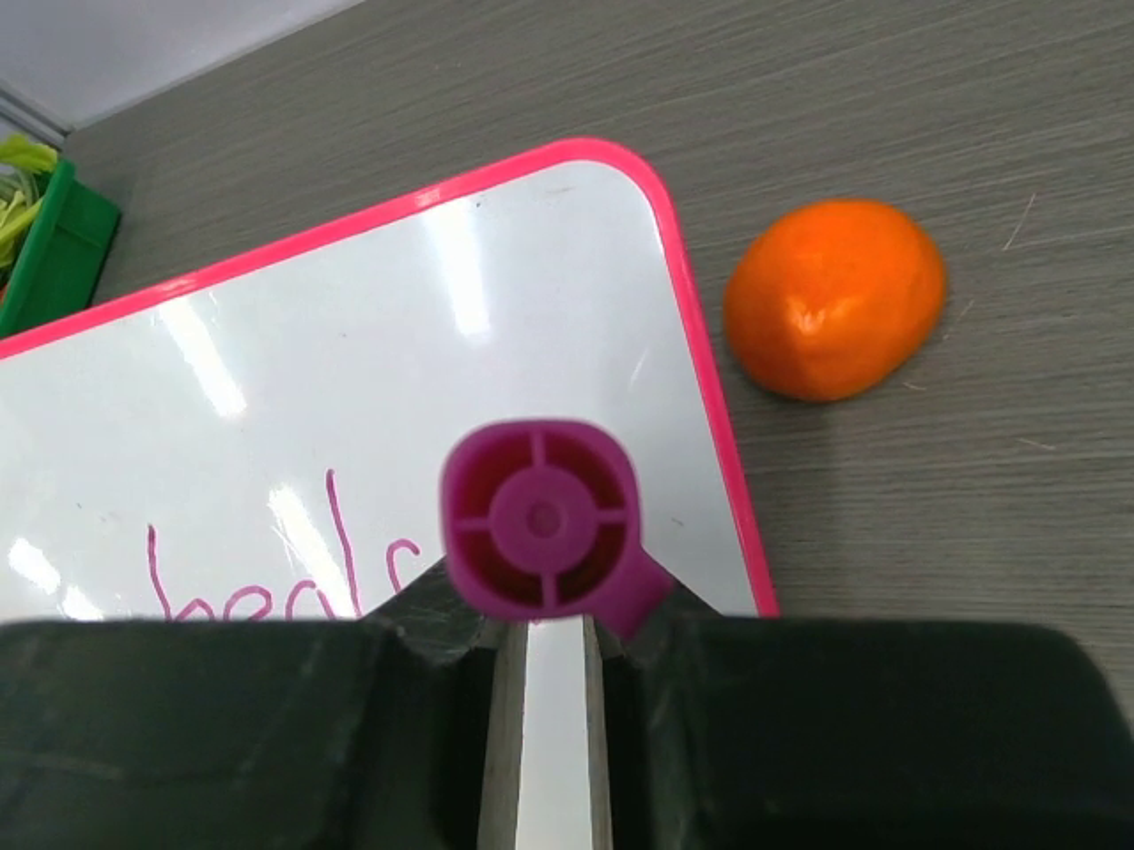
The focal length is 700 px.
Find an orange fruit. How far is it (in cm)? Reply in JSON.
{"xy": [837, 293], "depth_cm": 25.0}
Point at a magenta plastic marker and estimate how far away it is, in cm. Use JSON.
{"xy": [541, 514], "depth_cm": 6.4}
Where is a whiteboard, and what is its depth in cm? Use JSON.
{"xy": [225, 438], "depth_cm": 21.6}
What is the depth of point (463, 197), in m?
0.186
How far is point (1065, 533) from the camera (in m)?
0.243
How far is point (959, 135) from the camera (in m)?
0.306
